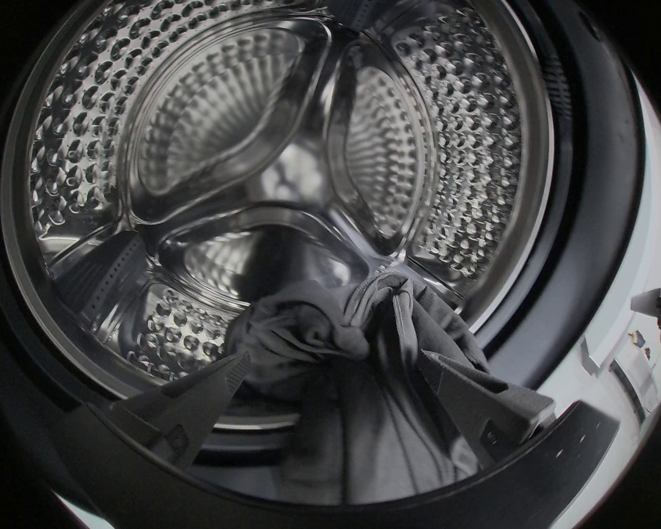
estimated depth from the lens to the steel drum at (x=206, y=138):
6.4 inches
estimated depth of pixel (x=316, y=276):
13.1 inches
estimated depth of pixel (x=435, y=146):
9.7 inches
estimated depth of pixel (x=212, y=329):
9.3 inches
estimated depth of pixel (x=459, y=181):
9.0 inches
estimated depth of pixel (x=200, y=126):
6.1 inches
